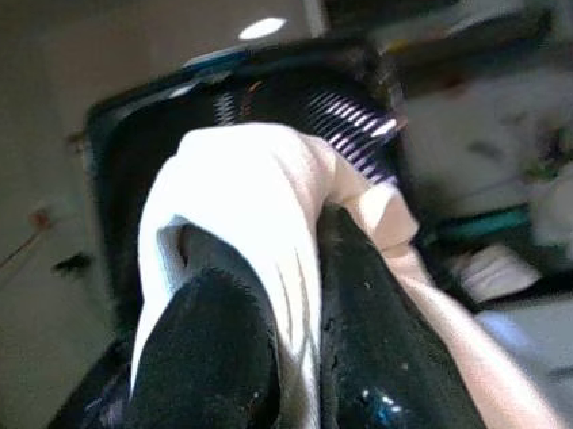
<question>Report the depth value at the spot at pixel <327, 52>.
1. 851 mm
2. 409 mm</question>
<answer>1. 851 mm</answer>
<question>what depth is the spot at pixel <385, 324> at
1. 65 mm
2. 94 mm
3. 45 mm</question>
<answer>1. 65 mm</answer>
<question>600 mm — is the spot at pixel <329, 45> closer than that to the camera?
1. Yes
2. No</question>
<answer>2. No</answer>
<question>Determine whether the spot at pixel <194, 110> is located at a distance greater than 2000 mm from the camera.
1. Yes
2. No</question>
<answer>2. No</answer>
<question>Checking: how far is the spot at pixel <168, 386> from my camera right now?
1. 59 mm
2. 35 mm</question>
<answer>1. 59 mm</answer>
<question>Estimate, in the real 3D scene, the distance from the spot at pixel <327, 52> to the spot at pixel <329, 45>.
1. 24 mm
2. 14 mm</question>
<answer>2. 14 mm</answer>
